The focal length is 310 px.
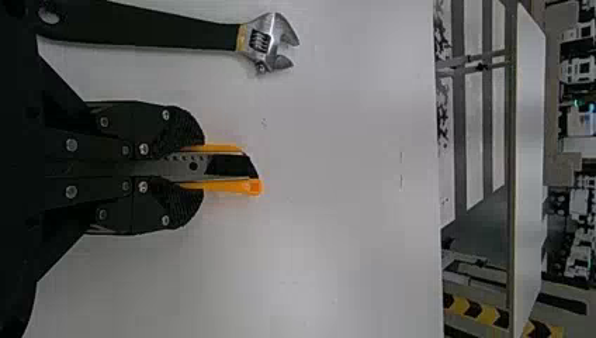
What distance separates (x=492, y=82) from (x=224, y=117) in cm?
408.0

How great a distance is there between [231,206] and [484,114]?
3743mm

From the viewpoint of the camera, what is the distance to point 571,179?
16.866 ft

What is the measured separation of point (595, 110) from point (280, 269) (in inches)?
364.38

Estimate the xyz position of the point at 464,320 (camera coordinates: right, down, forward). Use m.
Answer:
(1.203, 1.104, 2.184)

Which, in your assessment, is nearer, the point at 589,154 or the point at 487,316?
the point at 487,316

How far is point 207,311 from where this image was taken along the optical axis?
0.777ft

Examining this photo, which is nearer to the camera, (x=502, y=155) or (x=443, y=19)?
(x=443, y=19)

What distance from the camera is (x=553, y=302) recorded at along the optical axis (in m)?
1.83

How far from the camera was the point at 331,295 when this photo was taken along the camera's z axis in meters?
0.34

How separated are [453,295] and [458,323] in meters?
0.20

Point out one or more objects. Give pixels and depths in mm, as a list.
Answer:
- wrench (263, 42): 253 mm
- orange-edged knife (235, 168): 198 mm

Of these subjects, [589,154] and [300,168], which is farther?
[589,154]

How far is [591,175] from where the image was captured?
32.476ft

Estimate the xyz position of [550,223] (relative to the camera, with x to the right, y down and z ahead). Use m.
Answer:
(6.172, 1.359, 7.388)

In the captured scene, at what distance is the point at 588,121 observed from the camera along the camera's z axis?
6.71m

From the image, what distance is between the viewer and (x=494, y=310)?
2.15 meters

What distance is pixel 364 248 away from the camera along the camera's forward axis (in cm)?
38.7
